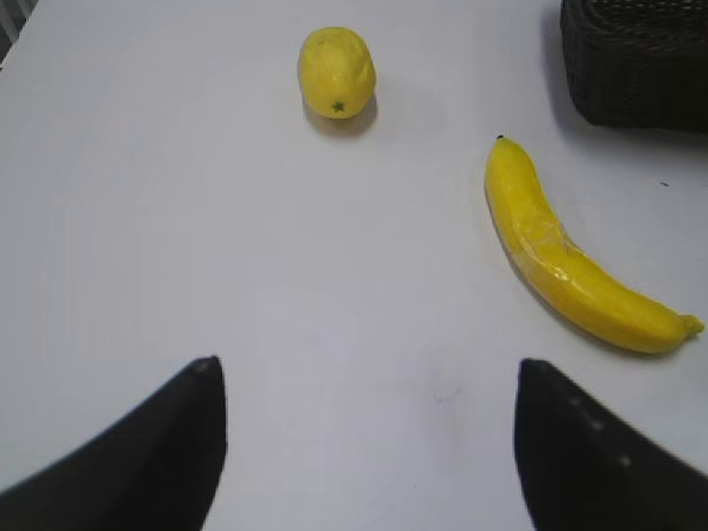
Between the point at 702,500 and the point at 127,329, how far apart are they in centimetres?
37.6

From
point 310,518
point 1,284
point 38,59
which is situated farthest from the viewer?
point 38,59

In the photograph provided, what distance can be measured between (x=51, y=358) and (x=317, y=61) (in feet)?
0.909

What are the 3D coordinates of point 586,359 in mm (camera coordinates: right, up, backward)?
(150, -60, -378)

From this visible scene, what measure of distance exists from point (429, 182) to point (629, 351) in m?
0.187

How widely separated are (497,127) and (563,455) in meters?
0.431

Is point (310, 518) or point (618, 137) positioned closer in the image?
point (310, 518)

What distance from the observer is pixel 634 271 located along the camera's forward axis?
40.8 cm

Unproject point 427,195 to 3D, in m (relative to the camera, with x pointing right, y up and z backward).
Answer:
(0.057, 0.055, -0.452)

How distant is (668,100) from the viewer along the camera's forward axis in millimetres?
434

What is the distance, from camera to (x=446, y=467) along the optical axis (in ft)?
1.126

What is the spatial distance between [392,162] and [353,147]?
0.036 m

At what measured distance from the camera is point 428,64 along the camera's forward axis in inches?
21.11

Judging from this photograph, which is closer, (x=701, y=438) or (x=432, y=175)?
(x=701, y=438)

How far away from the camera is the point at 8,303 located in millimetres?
402

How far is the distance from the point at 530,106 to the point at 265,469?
36.5 cm

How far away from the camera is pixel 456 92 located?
51.6 cm

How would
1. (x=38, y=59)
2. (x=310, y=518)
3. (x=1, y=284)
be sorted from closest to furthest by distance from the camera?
(x=310, y=518), (x=1, y=284), (x=38, y=59)

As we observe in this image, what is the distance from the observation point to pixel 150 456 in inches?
3.29

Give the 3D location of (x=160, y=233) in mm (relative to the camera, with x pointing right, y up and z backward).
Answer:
(-143, 24, -433)

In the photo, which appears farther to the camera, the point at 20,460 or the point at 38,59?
the point at 38,59

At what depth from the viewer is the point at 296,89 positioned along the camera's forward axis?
519 mm

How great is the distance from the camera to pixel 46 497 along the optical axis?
72mm
